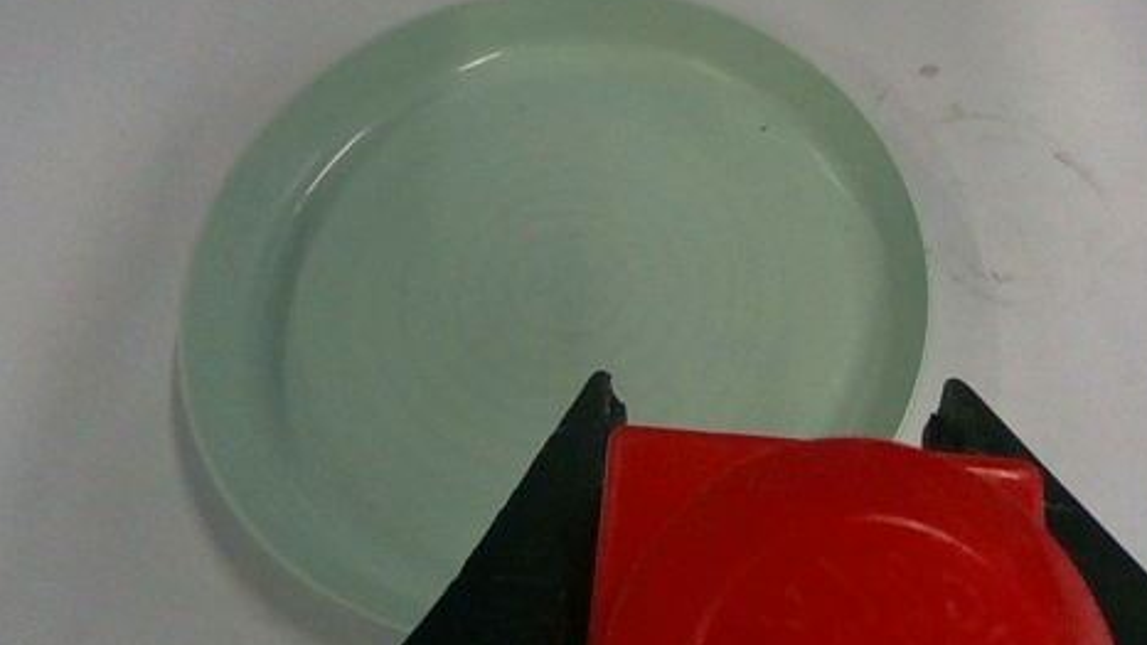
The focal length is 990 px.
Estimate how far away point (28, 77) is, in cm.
30.0
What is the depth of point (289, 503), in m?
0.218
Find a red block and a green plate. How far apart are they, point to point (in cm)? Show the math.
Red block: at (840, 606), depth ≈ 5.7 cm
Green plate: at (545, 264), depth ≈ 26.3 cm
Offset in the image plane ≈ 4.7 cm
Depth offset = 26.3 - 5.7 = 20.6 cm
Distance = sqrt(offset in the image plane^2 + depth offset^2) = sqrt(4.7^2 + 20.6^2) = 21.1 cm
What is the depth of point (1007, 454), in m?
0.087
